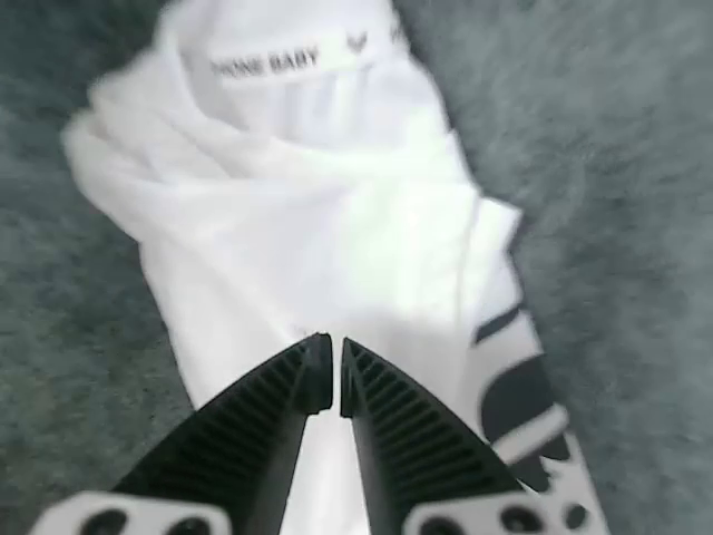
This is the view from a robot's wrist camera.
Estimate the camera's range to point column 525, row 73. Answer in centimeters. It's about 16.0 cm away.
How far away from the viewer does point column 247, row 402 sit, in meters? The depth is 0.100 m.
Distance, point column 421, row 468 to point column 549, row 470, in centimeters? It comes to 12.1 cm.
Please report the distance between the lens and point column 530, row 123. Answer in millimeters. Depth: 163 mm.
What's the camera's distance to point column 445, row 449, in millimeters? Roughly 88 mm.
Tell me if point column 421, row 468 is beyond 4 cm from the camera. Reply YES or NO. YES
